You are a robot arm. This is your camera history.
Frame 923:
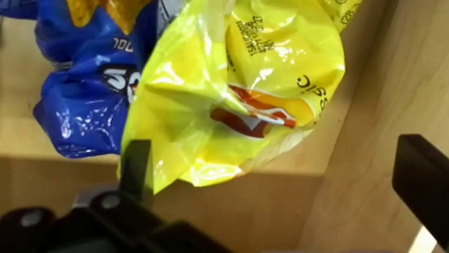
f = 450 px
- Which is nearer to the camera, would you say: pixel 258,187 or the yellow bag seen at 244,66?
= yellow bag seen at 244,66
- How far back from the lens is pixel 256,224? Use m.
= 0.31
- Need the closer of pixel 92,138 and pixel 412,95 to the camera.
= pixel 92,138
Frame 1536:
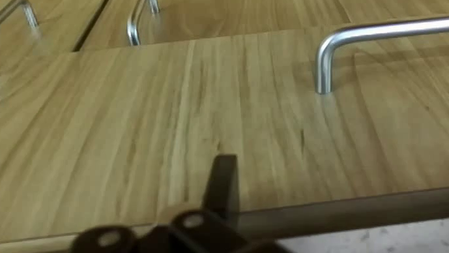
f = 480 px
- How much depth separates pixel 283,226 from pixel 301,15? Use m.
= 0.25
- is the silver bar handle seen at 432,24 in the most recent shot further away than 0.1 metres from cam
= yes
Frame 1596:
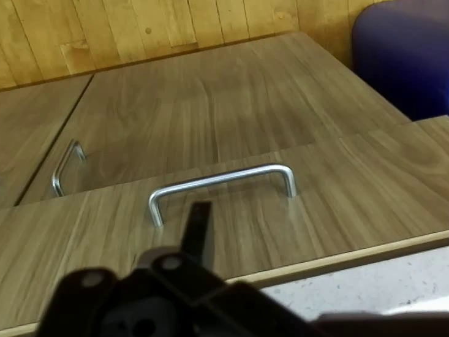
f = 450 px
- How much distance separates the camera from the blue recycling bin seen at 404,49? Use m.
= 0.73
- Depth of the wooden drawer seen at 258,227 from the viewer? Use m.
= 0.31
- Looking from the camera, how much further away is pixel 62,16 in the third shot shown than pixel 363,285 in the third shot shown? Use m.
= 0.68
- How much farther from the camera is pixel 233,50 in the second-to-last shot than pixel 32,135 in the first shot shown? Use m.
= 0.04
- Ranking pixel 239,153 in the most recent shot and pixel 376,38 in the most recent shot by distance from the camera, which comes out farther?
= pixel 376,38 in the most recent shot
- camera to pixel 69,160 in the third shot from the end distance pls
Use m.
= 0.26
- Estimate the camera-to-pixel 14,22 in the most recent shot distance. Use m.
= 0.93
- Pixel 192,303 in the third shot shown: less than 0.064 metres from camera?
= no
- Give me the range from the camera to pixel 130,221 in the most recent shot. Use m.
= 0.35
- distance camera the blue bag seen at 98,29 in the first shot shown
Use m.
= 0.18
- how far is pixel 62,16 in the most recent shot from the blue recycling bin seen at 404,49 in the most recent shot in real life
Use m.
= 0.66
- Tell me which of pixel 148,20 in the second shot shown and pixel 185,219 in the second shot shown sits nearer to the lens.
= pixel 185,219 in the second shot shown
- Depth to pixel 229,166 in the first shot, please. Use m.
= 0.18
